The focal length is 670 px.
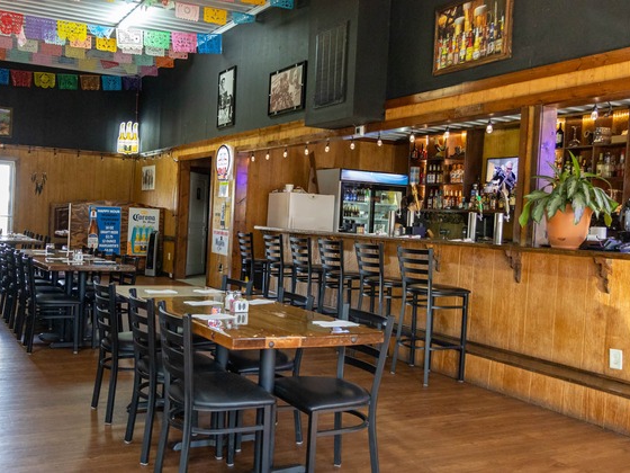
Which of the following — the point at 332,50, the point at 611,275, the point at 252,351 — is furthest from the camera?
the point at 332,50

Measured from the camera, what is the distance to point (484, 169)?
31.2ft

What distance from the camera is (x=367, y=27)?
748 cm

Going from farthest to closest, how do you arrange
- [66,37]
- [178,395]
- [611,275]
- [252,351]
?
[66,37]
[611,275]
[252,351]
[178,395]

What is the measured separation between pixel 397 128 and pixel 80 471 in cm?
536

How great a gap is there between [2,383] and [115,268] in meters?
1.70

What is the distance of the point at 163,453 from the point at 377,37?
5.66 m

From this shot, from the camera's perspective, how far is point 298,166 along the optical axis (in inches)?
437

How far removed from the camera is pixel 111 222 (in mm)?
12619

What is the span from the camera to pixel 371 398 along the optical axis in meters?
3.38

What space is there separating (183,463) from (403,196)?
344 inches

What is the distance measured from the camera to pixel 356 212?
10892mm

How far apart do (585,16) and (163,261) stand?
31.4 feet

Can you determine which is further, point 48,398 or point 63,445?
point 48,398

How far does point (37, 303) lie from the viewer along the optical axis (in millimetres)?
5854

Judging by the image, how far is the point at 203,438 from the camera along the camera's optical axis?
380cm

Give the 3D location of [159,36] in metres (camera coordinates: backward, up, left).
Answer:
(-10.51, 3.20, 2.49)

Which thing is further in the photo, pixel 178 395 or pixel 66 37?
pixel 66 37

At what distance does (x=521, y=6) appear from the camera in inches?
242

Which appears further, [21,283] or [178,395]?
[21,283]

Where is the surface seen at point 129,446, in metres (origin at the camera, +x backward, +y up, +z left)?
(-3.70, -1.19, 1.05)

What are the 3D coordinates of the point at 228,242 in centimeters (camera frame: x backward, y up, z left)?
(-1056, -10, 137)

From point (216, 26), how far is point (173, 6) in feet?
5.08
